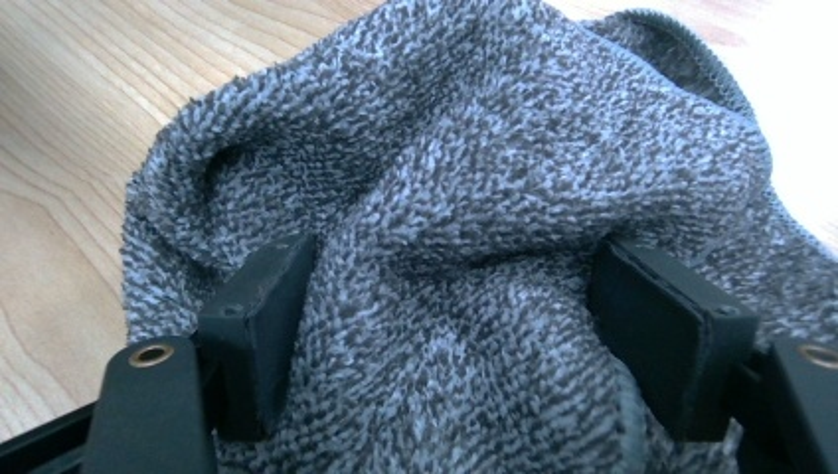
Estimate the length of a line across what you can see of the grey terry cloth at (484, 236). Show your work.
True size ≈ 15.6 cm
Opposite edges: (125, 236), (807, 236)
Size in pixels = 807 − 125 = 682 px
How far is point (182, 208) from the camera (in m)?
0.091
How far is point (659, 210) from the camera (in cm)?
8.5
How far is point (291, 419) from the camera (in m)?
0.074
